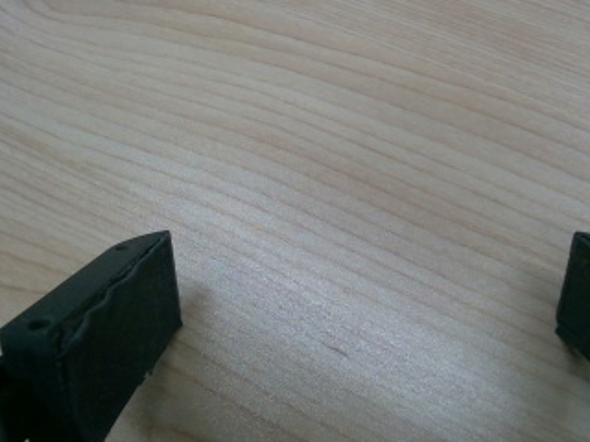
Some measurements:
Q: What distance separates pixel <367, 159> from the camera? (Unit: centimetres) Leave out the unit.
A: 11.5
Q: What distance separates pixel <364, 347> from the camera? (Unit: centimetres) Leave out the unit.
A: 9.2
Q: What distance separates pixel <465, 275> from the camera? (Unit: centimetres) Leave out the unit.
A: 9.7
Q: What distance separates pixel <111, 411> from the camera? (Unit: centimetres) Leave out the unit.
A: 6.4
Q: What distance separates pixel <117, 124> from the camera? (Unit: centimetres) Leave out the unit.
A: 12.9
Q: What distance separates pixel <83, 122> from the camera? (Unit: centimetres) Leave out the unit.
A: 13.1
